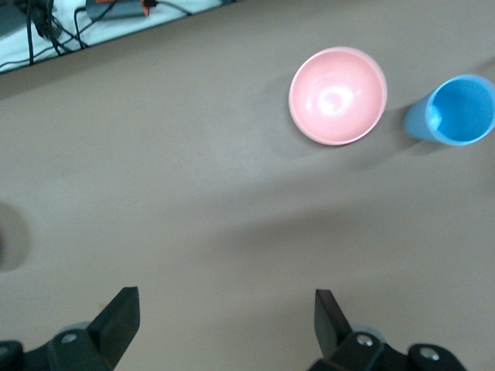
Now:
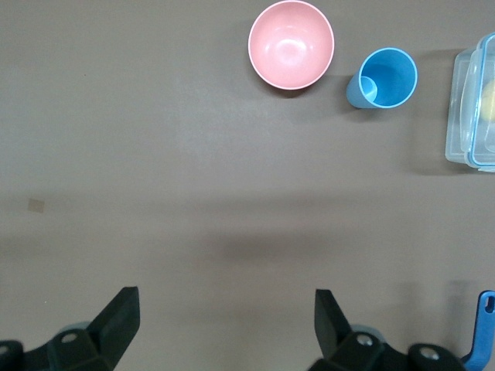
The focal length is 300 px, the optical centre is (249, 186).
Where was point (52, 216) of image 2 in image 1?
hidden
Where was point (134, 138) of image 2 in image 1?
[190, 223]
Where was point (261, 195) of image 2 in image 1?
[334, 256]
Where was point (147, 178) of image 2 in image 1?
[210, 261]
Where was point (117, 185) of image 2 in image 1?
[182, 273]
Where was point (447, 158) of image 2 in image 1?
out of view
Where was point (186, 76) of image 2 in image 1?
[230, 149]
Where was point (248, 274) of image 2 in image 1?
hidden
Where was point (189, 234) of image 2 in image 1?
[266, 311]
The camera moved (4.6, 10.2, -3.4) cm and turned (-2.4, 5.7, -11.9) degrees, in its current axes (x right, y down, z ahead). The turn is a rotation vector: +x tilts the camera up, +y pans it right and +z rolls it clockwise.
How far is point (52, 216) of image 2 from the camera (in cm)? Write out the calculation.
Match in image 1: hidden, so can't triangulate
Depth by eye ≈ 56.3 cm
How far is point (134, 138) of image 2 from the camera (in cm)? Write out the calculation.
Match in image 1: (190, 223)
Lens distortion: small
With the camera's turn undone = (190, 223) rotated by (2.4, -5.7, 11.9) degrees = (153, 195)
Disparity in y = 195 − 138 = 57 px
Pixels from centre = 195 − 186 = 9 px
Depth = (focal length × move down − pixels from centre × move ahead) / disparity = (300 × 10.2 − 9 × (-3.4)) / 57 = (3060 − (-30.6)) / 57 = 3090.6 / 57 = 54.2 cm
